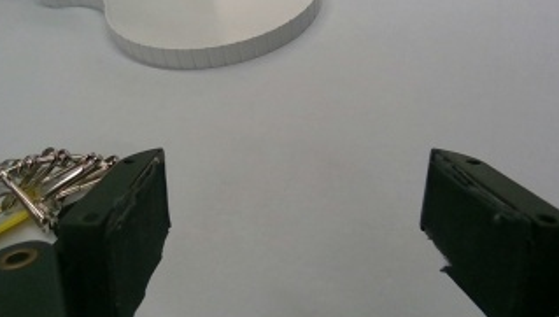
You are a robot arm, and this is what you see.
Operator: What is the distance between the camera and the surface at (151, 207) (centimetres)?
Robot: 8.7
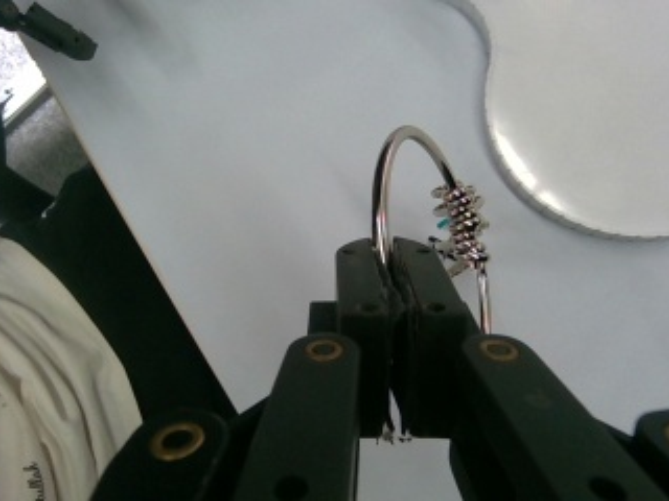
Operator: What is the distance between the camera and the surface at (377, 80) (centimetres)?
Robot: 30.6
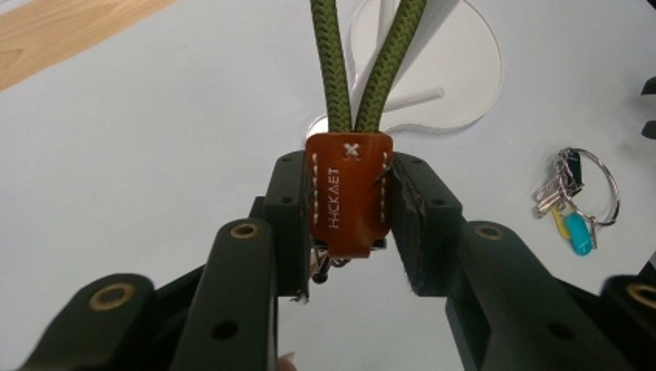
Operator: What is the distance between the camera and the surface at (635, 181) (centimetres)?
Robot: 37.3
